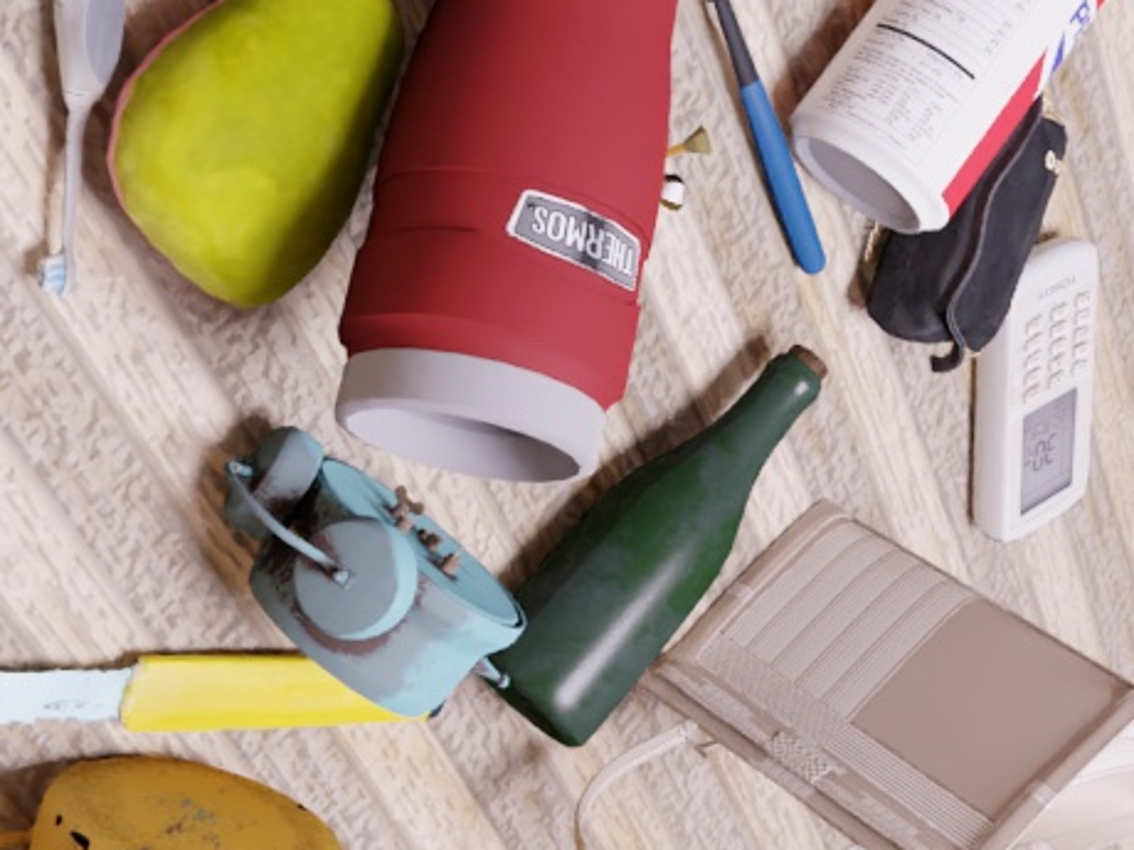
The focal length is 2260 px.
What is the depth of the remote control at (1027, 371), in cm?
100.1
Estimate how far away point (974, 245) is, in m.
0.890
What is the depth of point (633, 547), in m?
0.818
